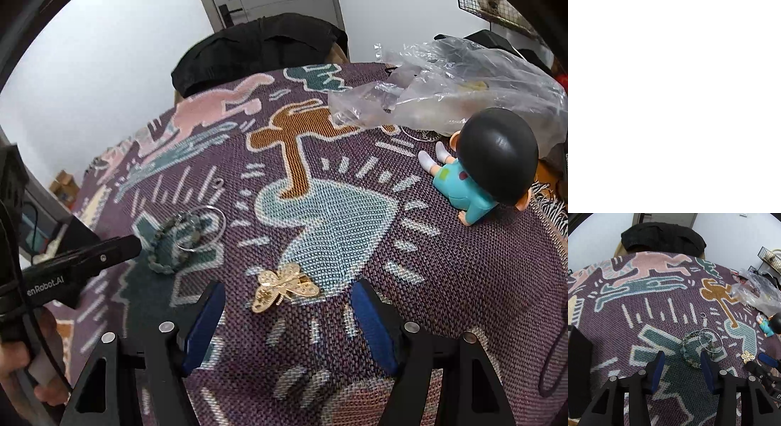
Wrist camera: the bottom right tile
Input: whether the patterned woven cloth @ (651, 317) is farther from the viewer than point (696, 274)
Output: no
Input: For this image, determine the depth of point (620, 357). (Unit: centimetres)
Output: approx. 12.4 cm
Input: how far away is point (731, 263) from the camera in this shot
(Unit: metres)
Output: approx. 0.752 m
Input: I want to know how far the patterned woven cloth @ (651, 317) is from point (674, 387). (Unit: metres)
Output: approx. 0.119 m
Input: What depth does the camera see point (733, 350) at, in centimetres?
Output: approx. 16.4 cm
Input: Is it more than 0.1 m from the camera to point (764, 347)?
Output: yes
